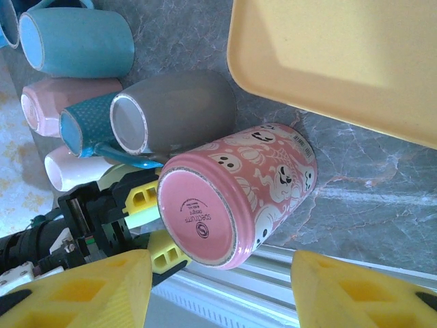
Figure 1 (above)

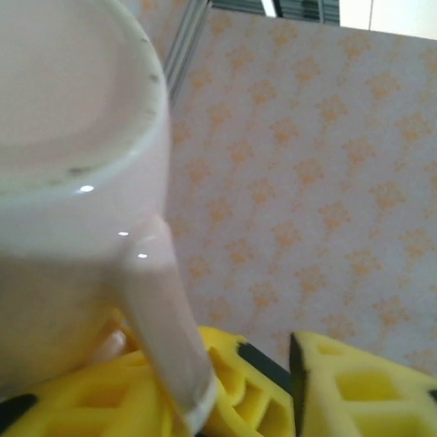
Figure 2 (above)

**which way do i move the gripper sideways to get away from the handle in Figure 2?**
right

